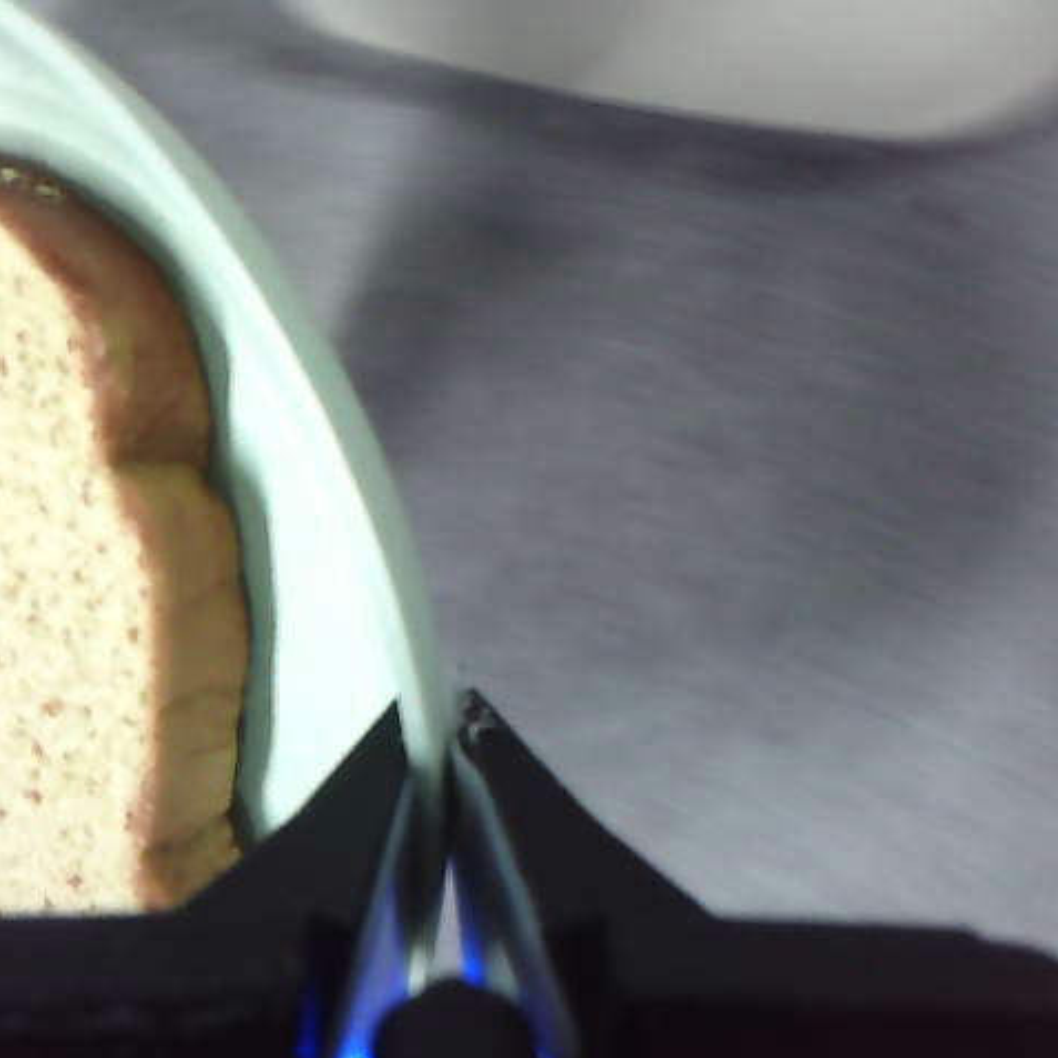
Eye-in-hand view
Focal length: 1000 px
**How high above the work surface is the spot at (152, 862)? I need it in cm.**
15.4

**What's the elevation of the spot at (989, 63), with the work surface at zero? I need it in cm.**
4.1

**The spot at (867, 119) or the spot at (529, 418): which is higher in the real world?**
spot at (867, 119)

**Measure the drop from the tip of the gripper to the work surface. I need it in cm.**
15.3

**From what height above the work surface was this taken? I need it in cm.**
27.6

